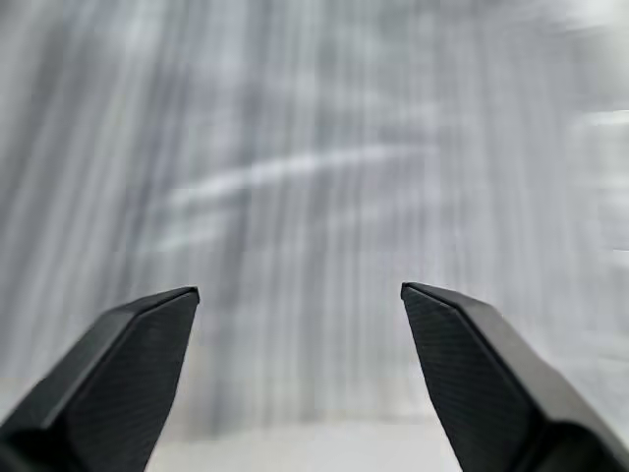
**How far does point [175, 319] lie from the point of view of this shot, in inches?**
In this image, the depth of point [175, 319] is roughly 3.4 in.

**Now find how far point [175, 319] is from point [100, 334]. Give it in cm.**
The straight-line distance between point [100, 334] and point [175, 319] is 2.2 cm.

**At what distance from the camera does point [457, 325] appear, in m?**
Measured from the camera, point [457, 325] is 0.068 m away.

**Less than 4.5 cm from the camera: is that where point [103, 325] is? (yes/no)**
no

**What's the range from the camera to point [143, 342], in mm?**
The estimated depth of point [143, 342] from the camera is 70 mm.

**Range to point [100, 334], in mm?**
From where the picture was taken, point [100, 334] is about 65 mm away.

